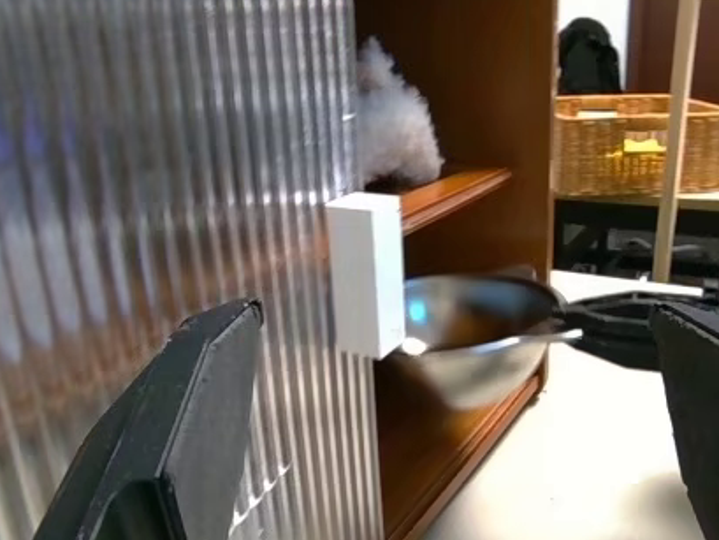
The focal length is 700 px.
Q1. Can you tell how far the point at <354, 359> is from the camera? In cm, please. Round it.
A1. Roughly 29 cm.

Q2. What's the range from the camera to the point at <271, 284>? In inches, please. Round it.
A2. Maybe 10 in.

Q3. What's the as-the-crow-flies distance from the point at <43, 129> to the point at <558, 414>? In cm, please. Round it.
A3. approx 40 cm

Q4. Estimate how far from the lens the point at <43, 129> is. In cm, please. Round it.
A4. Close to 17 cm.

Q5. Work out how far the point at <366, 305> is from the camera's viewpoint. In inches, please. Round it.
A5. 11 in or so.

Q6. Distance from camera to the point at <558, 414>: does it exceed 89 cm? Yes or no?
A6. no

